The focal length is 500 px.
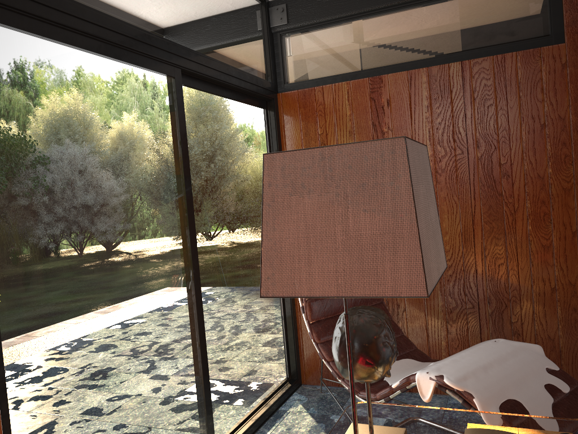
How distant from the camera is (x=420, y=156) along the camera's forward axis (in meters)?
1.00

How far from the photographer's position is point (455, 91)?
2896mm

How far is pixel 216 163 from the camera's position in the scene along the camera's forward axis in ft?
8.81

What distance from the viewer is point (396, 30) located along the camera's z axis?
3035mm

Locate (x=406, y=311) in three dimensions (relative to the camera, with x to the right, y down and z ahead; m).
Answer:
(0.73, 0.59, 3.10)

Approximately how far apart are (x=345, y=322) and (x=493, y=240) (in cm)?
222

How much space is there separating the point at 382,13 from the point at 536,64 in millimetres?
943

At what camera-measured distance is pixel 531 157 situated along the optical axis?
277cm

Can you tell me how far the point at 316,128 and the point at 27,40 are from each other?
1937 mm

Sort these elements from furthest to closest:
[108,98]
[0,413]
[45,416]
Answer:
[108,98] > [45,416] > [0,413]

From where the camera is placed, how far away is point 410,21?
3.00 m

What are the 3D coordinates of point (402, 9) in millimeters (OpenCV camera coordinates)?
(684, -1245, 3012)

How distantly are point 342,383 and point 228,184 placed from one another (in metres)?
1.21

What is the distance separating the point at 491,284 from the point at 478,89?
1.12 metres

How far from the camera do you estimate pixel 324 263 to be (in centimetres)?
91

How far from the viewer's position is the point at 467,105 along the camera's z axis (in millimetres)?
2876

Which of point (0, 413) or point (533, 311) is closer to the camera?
point (0, 413)

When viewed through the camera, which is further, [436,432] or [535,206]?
[535,206]

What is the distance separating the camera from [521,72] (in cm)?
276

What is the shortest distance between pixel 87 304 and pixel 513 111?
7.82ft

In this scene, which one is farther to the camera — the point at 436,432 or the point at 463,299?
the point at 463,299

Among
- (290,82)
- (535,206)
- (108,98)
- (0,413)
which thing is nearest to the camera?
(0,413)

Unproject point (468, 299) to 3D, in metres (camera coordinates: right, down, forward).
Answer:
(1.06, 0.49, 2.95)
